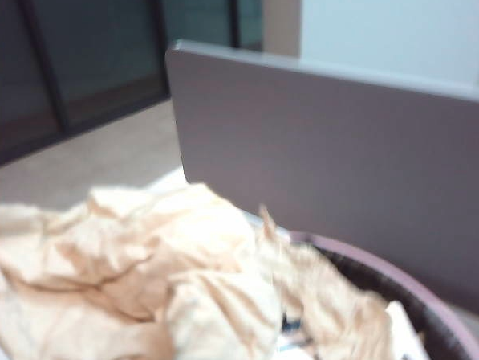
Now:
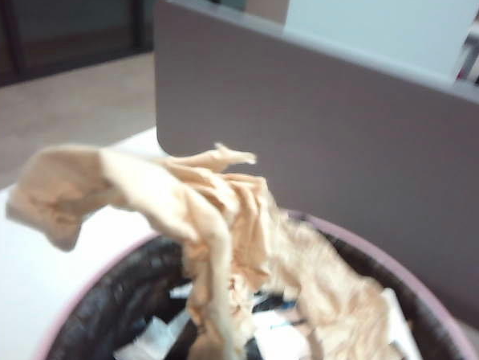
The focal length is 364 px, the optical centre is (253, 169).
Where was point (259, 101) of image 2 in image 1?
[270, 129]
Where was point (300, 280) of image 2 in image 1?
[303, 301]
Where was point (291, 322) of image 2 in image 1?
[298, 343]
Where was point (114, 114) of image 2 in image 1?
[151, 157]
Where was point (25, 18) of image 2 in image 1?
[64, 81]
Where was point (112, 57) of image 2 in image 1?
[146, 104]
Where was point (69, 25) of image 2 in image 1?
[104, 81]
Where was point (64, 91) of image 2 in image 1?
[105, 142]
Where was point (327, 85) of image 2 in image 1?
[331, 105]
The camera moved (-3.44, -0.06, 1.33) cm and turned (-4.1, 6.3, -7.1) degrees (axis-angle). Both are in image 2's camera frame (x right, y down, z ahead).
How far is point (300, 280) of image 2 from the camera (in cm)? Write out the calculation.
Same point in image 1: (303, 301)
Lens distortion: small
With the camera's turn undone = (303, 301) rotated by (4.1, -6.3, 7.1) degrees = (247, 274)
Disparity in x = 247 - 300 = -53 px
Pixels from centre = 247 - 253 = -6 px
Depth = (focal length × move right - pixels from centre × move ahead) / disparity = (364 × (-3.44) - (-6) × 1.33) / (-53) = (-1252.16 - (-7.98)) / (-53) = -1244.18 / (-53) = 23.5 cm
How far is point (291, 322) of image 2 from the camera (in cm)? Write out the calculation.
Same point in image 1: (298, 343)
Lens distortion: small
With the camera's turn undone = (298, 343) rotated by (4.1, -6.3, 7.1) degrees = (238, 313)
Disparity in x = 238 - 291 = -53 px
Pixels from centre = 238 - 253 = -15 px
Depth = (focal length × move right - pixels from centre × move ahead) / disparity = (364 × (-3.44) - (-15) × 1.33) / (-53) = (-1252.16 - (-19.95)) / (-53) = -1232.21 / (-53) = 23.2 cm
